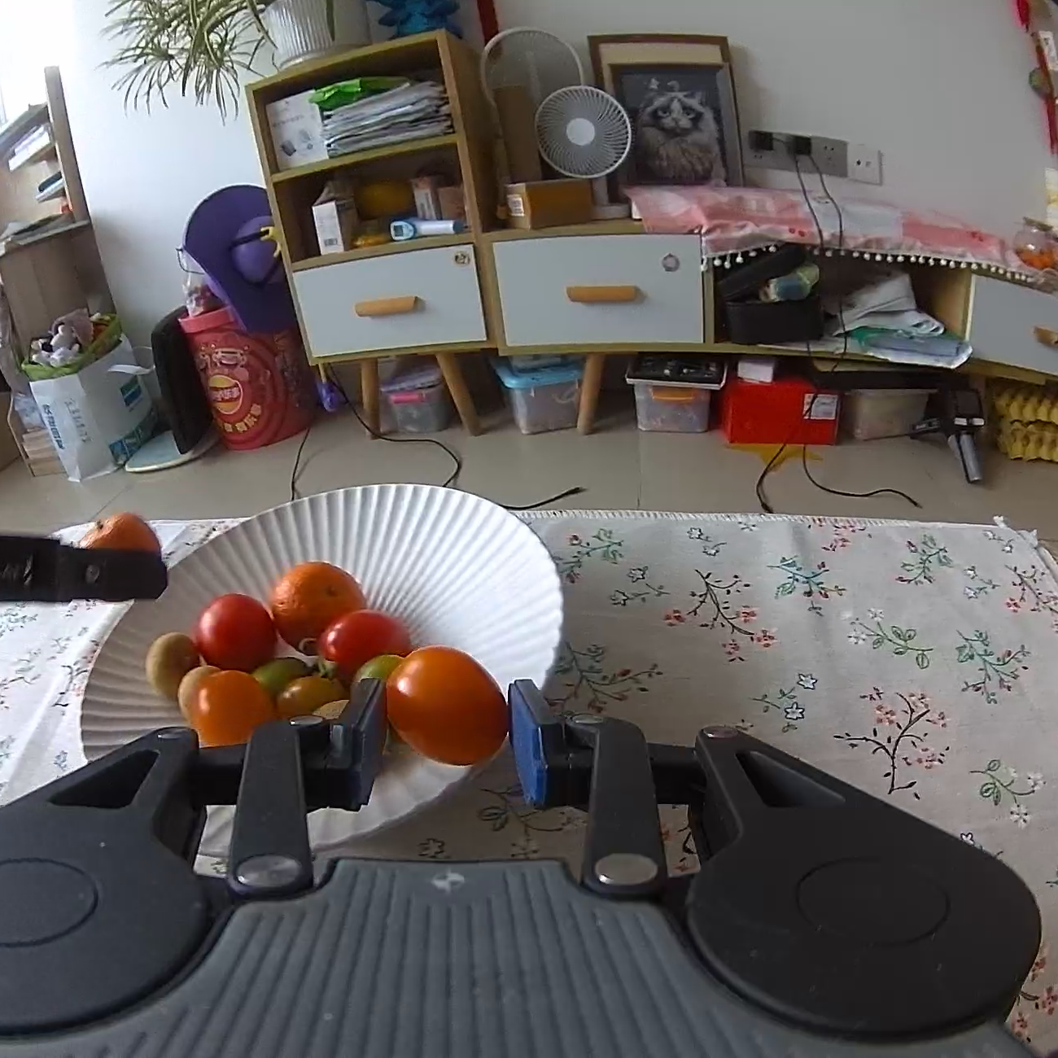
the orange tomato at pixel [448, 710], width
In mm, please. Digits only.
31
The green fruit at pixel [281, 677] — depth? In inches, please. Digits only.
9.2
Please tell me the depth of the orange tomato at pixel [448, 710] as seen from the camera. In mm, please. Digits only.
134
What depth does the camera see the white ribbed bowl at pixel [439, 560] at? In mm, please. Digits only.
283
